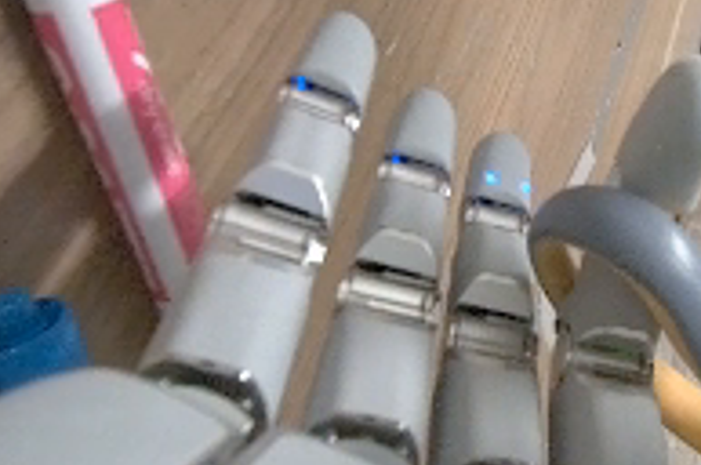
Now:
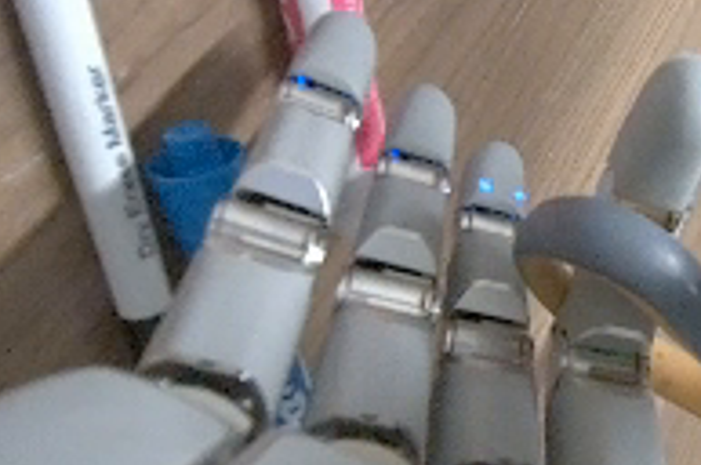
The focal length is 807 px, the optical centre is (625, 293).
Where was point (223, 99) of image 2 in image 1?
[38, 259]
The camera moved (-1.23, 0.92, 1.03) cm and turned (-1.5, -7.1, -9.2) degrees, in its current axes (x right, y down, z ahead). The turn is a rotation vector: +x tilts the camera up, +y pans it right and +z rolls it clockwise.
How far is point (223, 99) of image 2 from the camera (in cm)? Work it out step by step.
Match in image 1: (38, 259)
Lens distortion: small, but non-square pixels can throw off triangulation
Estimated depth ≈ 17.6 cm
